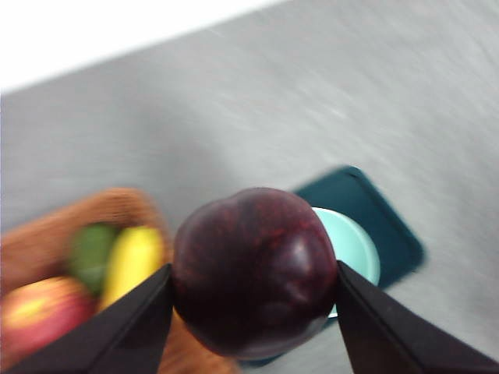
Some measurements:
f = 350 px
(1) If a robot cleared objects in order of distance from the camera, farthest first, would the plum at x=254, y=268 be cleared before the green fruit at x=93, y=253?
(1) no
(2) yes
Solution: (1) no
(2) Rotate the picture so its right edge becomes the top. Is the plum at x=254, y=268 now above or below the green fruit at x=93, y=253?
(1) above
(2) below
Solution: (1) above
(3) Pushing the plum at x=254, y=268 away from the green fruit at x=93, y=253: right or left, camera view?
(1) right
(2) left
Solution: (1) right
